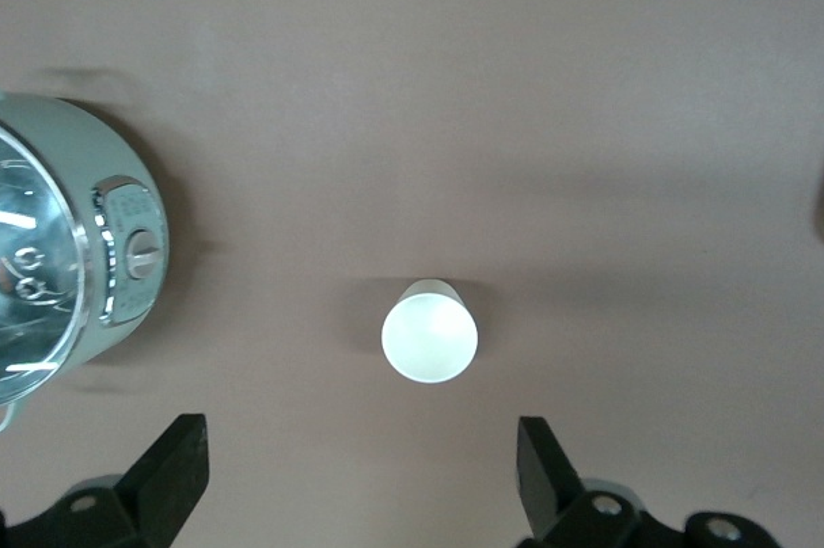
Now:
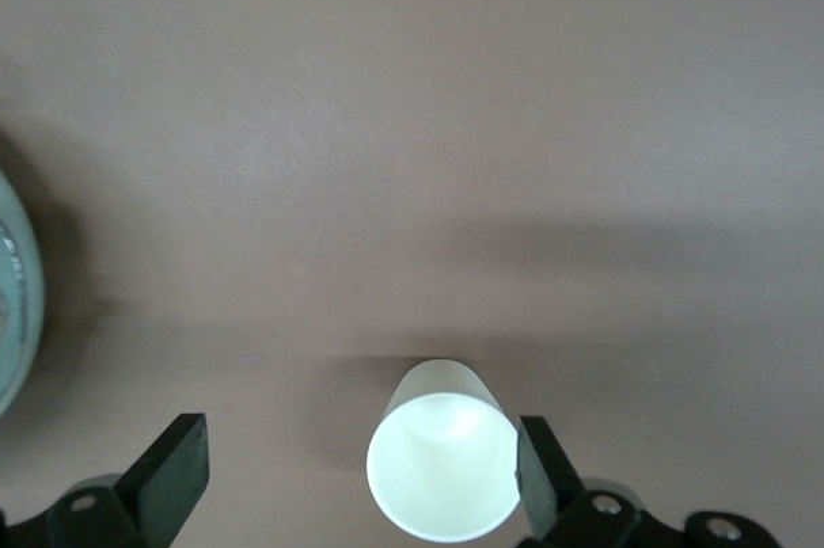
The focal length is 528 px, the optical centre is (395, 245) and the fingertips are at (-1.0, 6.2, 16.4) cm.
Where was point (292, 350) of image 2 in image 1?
[330, 274]
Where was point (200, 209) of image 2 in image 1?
[267, 180]
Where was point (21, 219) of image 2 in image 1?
[154, 189]
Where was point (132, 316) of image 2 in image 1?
[222, 252]
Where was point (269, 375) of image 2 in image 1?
[314, 290]
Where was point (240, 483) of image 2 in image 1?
[296, 362]
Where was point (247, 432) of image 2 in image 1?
[301, 329]
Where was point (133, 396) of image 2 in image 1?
[225, 306]
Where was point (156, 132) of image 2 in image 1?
[237, 128]
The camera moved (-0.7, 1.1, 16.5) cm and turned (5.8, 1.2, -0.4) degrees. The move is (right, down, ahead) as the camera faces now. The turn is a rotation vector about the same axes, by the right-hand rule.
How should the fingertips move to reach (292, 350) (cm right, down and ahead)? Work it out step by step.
In image 1: (330, 274)
Lens distortion: small
Corrected for the turn = (330, 274) rotated by (-5.8, -1.2, 0.4) degrees = (318, 328)
Shift in x = 318 - 292 = 26 px
Pixels from centre = 318 - 395 = -77 px
Depth = (focal length * move right - pixels from centre * move ahead) / shift = (528 * (-0.7) - (-77) * 16.5) / 26 = (-369.6 - (-1270.5)) / 26 = 900.9 / 26 = 34.6 cm
Right of the camera = (x - centre x) * depth / focal length = (292 - 395) * 34.6 / 528 = -6.7 cm
Down from the camera = (y - centre y) * depth / focal length = (350 - 245) * 34.6 / 528 = 6.9 cm
Offset = (right, down, depth) - fingertips = (-6.7, 6.9, 34.6) - (-1.0, 6.2, 16.4) = (-5.7, 0.7, 18.2) cm
Between the fingers? no
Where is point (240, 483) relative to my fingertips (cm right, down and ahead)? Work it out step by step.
In image 1: (296, 362)
Lens distortion: small
Corrected for the turn = (296, 362) rotated by (-5.8, -1.2, 0.4) degrees = (280, 419)
Shift in y = 419 - 483 = -64 px
Pixels from centre = 419 - 245 = 174 px
Depth = (focal length * move down - pixels from centre * move ahead) / shift = (528 * 1.1 - 174 * 16.5) / (-64) = (580.8 - 2871) / (-64) = -2290.2 / (-64) = 35.8 cm
Right of the camera ≈ -10.6 cm
Down from the camera ≈ 16.3 cm
Offset = (right, down, depth) - fingertips = (-10.6, 16.3, 35.8) - (-1.0, 6.2, 16.4) = (-9.6, 10.1, 19.4) cm
Between the fingers? no
